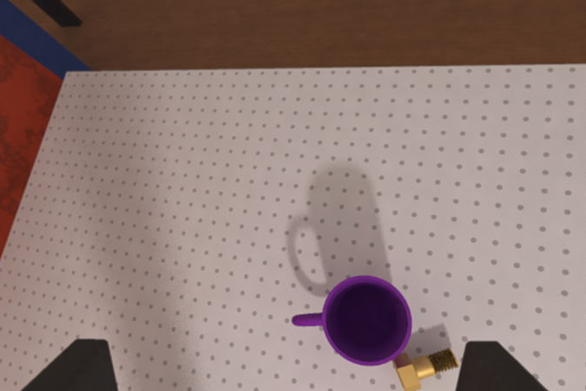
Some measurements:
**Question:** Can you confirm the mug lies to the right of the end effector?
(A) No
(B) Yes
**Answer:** B

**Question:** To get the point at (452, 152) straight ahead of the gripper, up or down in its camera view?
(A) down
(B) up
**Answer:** B

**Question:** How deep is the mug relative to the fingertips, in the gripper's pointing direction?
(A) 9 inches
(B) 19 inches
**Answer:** A

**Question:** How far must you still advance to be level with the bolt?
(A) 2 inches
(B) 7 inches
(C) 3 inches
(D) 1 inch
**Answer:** B

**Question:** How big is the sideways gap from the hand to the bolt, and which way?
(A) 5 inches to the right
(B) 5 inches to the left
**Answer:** A

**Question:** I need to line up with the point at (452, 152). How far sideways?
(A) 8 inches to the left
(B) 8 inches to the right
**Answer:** B

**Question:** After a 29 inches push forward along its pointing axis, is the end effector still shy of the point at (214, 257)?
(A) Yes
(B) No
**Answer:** B

